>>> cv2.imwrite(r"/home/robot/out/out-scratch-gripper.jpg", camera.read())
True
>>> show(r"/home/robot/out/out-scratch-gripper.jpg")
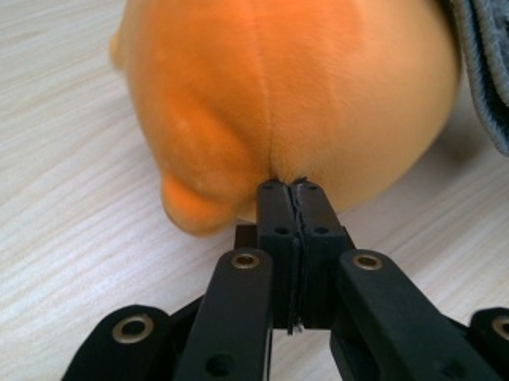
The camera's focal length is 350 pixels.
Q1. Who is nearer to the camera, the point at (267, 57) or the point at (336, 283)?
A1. That would be the point at (336, 283).

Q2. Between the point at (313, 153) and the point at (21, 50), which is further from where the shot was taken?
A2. The point at (21, 50) is the farther one.

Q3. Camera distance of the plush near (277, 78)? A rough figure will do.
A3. It's 11 centimetres away.

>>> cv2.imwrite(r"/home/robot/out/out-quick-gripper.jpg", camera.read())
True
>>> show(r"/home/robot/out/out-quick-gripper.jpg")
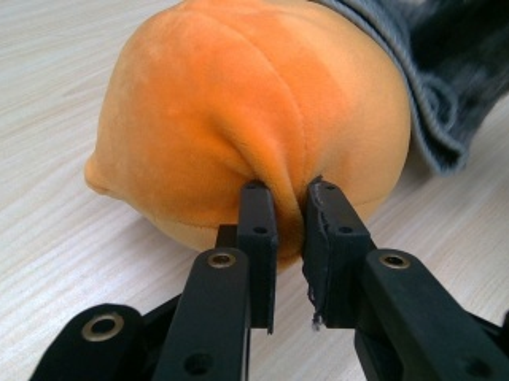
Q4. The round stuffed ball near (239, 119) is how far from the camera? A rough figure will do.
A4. Around 9 centimetres.

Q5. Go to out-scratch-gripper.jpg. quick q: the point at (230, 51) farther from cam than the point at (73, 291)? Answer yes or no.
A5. no

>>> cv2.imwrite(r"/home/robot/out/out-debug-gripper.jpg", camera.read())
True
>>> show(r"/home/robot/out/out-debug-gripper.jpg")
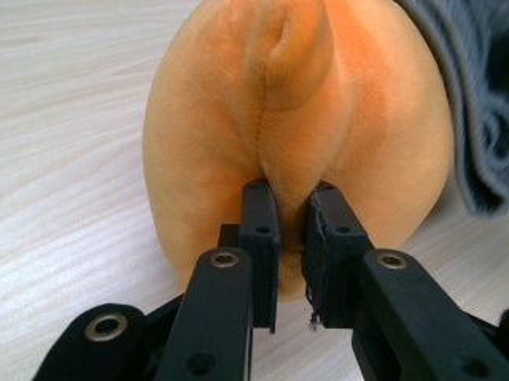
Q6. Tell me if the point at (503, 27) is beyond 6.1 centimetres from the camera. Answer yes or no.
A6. yes

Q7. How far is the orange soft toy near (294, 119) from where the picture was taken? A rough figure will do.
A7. Roughly 9 centimetres.

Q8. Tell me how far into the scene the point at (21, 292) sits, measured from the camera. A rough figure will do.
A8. That's 16 centimetres.

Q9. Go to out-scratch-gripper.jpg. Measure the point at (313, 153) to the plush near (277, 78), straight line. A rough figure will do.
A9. Roughly 3 centimetres.

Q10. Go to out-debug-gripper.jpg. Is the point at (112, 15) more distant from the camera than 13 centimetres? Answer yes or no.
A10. yes

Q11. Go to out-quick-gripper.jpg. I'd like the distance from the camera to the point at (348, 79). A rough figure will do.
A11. Depth: 12 centimetres.

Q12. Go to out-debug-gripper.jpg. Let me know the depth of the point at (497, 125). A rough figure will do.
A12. 16 centimetres.

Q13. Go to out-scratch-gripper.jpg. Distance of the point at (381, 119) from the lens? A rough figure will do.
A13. Approximately 12 centimetres.

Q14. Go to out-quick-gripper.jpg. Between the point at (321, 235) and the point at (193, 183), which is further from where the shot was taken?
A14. The farther one is the point at (193, 183).

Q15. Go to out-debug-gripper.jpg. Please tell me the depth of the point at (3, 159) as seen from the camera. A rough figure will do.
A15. Maybe 19 centimetres.

